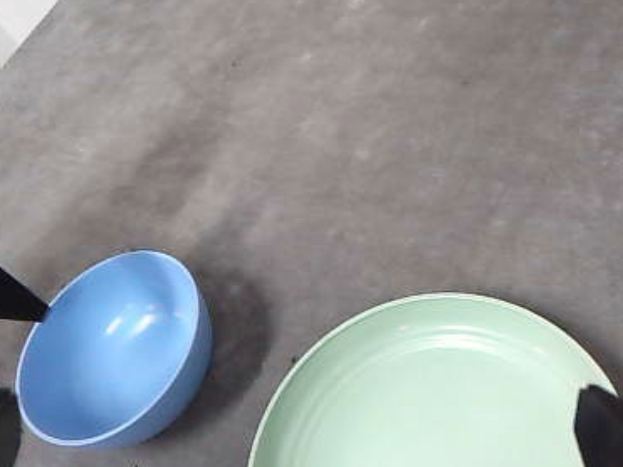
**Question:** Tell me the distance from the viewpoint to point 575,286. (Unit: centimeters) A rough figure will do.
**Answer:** 43 centimeters

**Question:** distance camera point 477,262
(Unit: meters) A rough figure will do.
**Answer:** 0.47 meters

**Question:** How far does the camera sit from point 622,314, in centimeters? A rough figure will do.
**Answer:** 41 centimeters

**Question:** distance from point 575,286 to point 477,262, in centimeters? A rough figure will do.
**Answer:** 6 centimeters

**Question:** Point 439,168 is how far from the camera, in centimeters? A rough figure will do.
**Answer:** 52 centimeters

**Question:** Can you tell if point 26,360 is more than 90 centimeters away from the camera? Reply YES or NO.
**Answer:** NO

